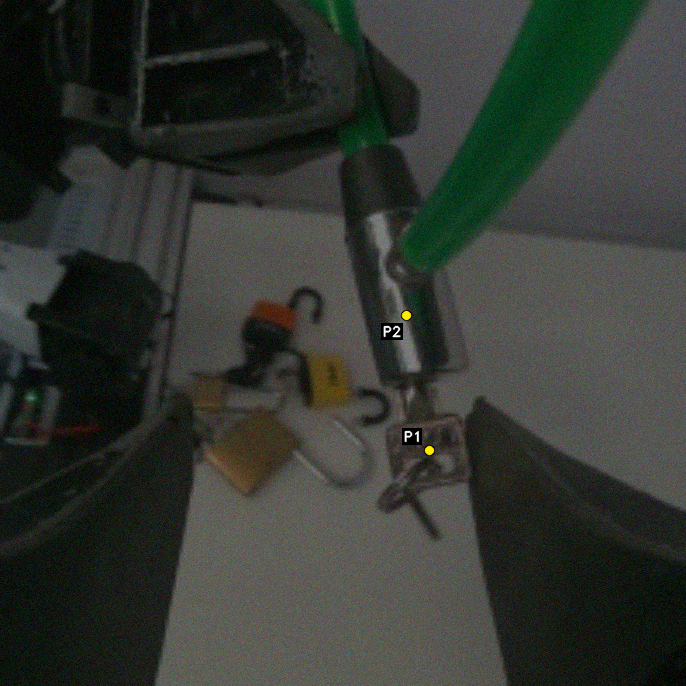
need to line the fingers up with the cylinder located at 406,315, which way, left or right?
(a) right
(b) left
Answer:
a
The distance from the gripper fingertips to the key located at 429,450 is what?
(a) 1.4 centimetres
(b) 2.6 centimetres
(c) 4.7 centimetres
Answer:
b
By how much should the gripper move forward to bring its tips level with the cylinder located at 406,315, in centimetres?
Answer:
1.0 centimetres
